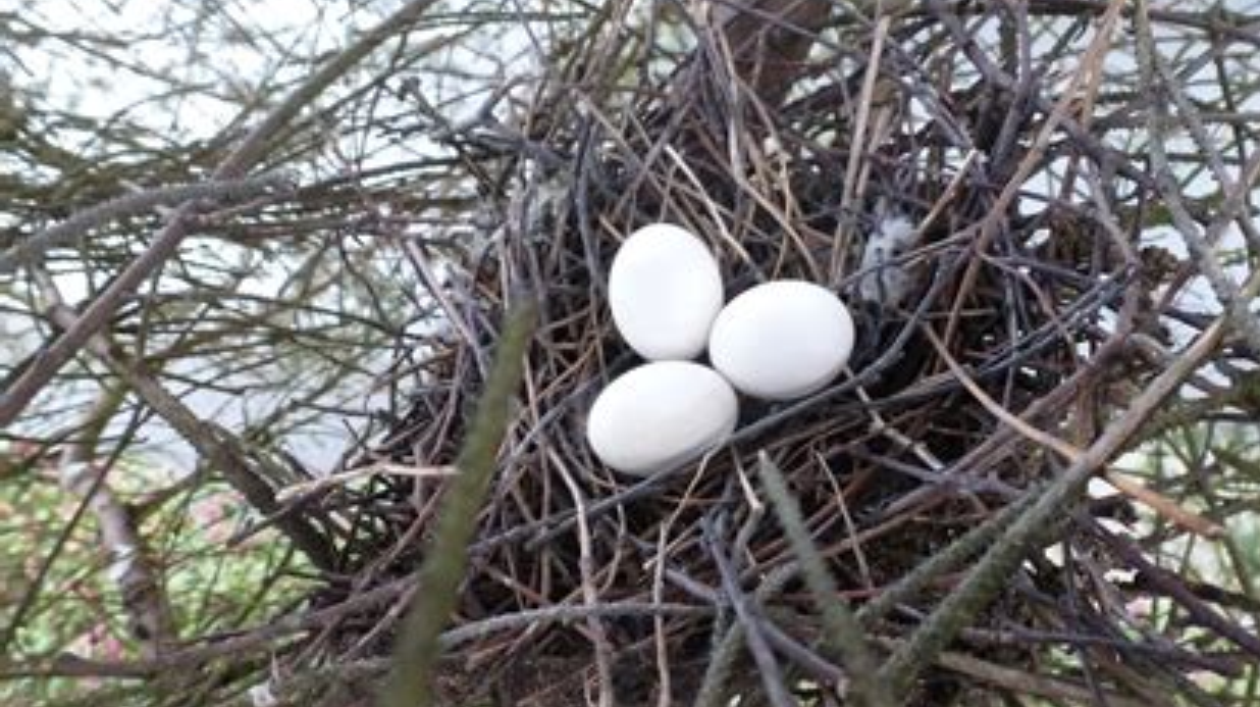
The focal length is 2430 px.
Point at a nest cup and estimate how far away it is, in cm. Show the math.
Location: (824, 442)
Edges: (365, 632), (1130, 185)
Span in pixels = √((1130 - 365)² + (632 - 185)²) = 886 px
Real span ≈ 23.5 cm
Distance = focal length × real span / span in pixels = 2430 × 23.5 / 886 = 64.5 cm
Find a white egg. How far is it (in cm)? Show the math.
Location: (662, 417)
Edges: (591, 439), (732, 393)
Span in pixels = √((732 - 591)² + (439 - 393)²) = 148 px
Real span ≈ 3.9 cm
Distance = focal length × real span / span in pixels = 2430 × 3.9 / 148 = 64.0 cm
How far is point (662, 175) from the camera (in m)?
0.713
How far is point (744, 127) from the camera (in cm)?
69.3
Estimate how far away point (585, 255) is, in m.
0.701
